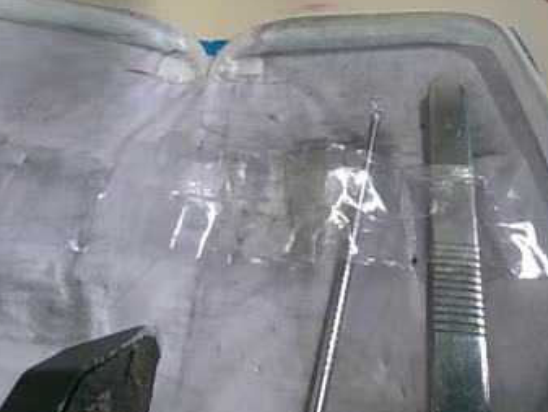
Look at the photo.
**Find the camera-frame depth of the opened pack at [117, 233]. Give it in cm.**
11.3 cm, roughly.

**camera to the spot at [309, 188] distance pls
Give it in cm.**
It's roughly 12.0 cm from the lens.

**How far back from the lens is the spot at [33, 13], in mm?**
It's roughly 173 mm from the lens.

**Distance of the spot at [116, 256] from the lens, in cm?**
The depth is 11.1 cm.

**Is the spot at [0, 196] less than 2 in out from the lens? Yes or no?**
no

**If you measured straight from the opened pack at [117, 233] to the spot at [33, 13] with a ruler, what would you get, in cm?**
Roughly 8.7 cm.

